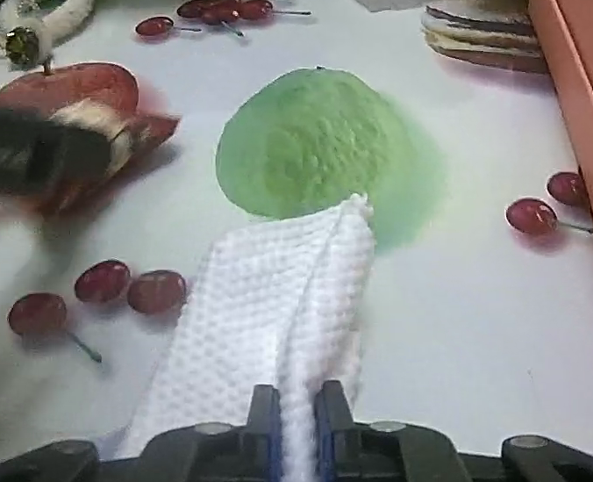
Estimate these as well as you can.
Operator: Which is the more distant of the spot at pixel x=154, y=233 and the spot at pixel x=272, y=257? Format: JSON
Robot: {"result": "spot at pixel x=154, y=233"}
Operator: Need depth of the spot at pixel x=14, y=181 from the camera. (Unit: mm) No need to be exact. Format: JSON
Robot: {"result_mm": 142}
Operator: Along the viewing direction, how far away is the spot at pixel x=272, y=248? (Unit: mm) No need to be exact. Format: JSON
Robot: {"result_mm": 175}
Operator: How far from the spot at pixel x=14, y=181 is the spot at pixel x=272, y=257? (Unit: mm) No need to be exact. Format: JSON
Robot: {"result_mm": 69}
